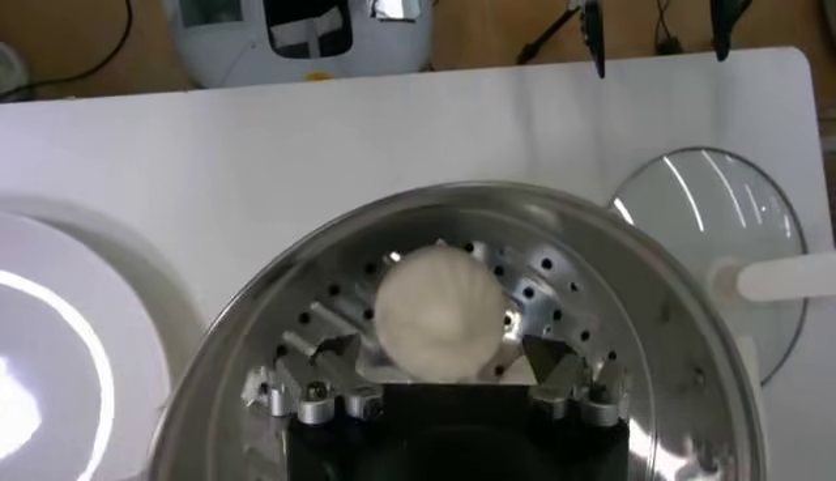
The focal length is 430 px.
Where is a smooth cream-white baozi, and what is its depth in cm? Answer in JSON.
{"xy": [439, 311], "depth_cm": 22.0}
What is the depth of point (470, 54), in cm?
121.8
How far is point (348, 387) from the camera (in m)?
0.153
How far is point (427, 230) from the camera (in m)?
0.262
